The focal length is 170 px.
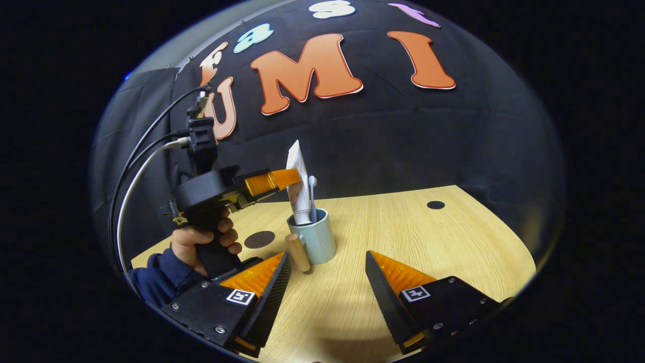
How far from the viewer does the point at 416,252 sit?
10.02 inches

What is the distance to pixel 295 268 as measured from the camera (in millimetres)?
288

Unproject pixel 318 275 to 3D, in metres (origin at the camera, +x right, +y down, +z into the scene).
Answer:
(-0.003, 0.154, 0.262)

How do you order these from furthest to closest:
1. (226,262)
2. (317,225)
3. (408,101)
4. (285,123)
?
1. (285,123)
2. (408,101)
3. (317,225)
4. (226,262)

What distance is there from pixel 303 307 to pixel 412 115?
0.615 metres

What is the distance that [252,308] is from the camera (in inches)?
2.54

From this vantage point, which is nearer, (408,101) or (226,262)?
(226,262)

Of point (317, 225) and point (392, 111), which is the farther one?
point (392, 111)

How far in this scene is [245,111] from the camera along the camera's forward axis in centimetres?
55.7

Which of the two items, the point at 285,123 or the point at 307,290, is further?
the point at 285,123

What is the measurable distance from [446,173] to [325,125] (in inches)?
18.43

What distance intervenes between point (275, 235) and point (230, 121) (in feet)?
1.961

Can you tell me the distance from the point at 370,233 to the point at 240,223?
471 mm

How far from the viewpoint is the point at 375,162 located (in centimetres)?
52.2

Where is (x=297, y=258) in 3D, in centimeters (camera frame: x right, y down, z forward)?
(-3.6, 10.9, 24.3)

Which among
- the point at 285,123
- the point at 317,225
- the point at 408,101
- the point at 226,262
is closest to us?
the point at 226,262

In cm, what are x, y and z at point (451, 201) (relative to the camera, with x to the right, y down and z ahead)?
(38.9, 1.4, 38.1)

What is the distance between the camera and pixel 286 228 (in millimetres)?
467

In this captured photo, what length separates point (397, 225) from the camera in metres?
0.364

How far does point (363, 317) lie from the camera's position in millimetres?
156

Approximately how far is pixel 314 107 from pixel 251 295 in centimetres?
58.0

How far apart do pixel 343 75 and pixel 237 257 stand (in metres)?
0.606

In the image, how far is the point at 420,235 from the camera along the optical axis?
0.301 m
